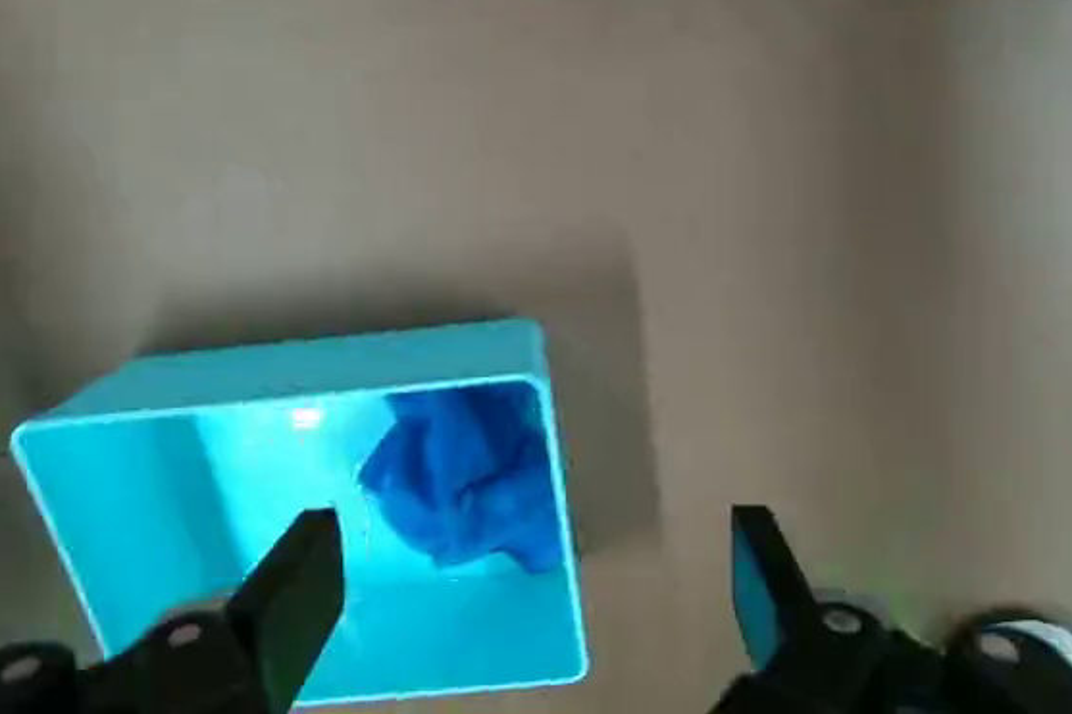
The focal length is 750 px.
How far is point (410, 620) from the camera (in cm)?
55.5
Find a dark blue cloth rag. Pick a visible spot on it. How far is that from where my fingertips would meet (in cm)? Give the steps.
Where the fingertips would meet: at (542, 518), depth ≈ 15.6 cm
Dark blue cloth rag: at (459, 474), depth ≈ 49.4 cm
Forward = object depth − fingertip depth = 49.4 − 15.6 = 33.8 cm
Right of the fingertips ≈ -7.4 cm
Down from the fingertips ≈ 8.9 cm
Straight-line distance = √(forward² + right² + down²) = √(33.8² + (-7.4)² + 8.9²) = 35.7 cm
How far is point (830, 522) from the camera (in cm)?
58.2
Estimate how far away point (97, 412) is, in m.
0.424
